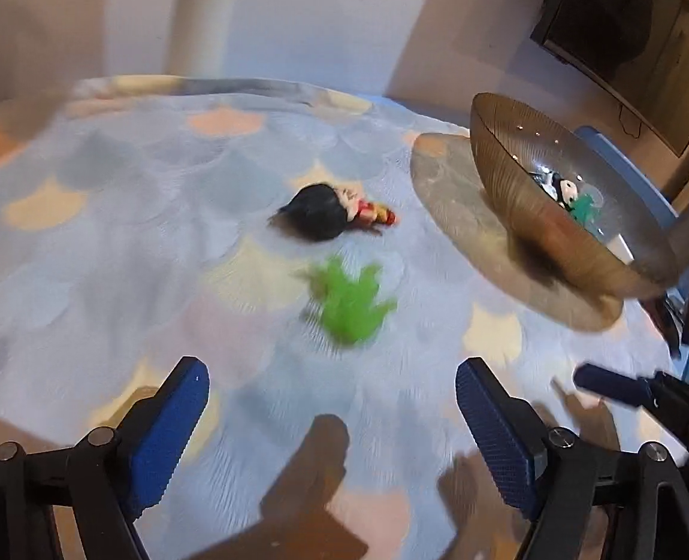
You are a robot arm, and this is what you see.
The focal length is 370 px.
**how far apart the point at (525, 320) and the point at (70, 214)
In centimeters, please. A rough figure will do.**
29 centimeters

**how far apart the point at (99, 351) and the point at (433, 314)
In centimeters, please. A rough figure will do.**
17 centimeters

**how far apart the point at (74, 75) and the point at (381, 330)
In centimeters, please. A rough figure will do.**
38 centimeters

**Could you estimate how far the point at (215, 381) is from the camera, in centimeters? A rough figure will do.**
15 centimeters

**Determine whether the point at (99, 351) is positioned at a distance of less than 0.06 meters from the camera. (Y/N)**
N

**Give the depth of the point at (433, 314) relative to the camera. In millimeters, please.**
201 millimeters

